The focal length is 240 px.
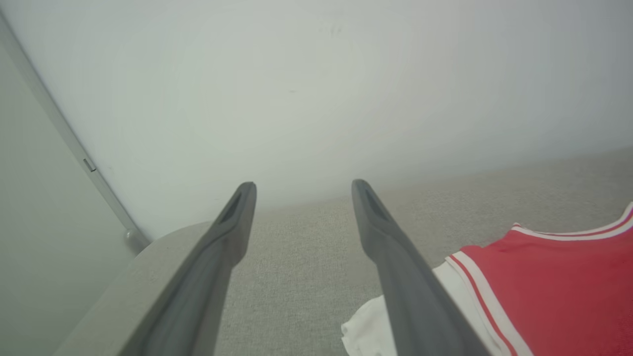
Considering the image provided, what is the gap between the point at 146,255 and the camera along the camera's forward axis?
0.398 m

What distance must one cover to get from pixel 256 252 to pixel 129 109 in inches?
18.95

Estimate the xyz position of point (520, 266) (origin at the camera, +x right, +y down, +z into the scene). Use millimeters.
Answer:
(187, 87, 211)

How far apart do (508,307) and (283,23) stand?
525 mm

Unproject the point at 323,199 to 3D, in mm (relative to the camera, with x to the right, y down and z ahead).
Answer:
(23, 73, 627)

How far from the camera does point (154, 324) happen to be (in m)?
0.055

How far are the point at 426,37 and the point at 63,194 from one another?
849 mm

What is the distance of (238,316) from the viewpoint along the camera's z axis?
24.0 centimetres

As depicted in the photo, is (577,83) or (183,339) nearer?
(183,339)

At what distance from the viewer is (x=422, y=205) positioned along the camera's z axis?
0.338 meters

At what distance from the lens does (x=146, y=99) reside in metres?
0.531

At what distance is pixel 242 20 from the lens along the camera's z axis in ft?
1.499

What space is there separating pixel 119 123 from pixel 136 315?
1.561ft

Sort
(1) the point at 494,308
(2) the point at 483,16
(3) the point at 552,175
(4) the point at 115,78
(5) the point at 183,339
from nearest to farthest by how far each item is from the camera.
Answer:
1. (5) the point at 183,339
2. (1) the point at 494,308
3. (3) the point at 552,175
4. (2) the point at 483,16
5. (4) the point at 115,78

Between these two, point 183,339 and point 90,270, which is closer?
point 183,339

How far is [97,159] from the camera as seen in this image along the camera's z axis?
0.606 m

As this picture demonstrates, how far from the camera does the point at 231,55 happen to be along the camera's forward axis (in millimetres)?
485

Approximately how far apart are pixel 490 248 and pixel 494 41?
1.413 feet

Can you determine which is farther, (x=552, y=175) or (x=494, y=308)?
(x=552, y=175)

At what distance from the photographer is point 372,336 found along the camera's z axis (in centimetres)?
19.5

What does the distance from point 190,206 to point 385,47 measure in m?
0.623

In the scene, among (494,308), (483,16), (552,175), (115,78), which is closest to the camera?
(494,308)

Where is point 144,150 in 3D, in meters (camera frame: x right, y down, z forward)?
(-0.423, -0.052, 0.589)
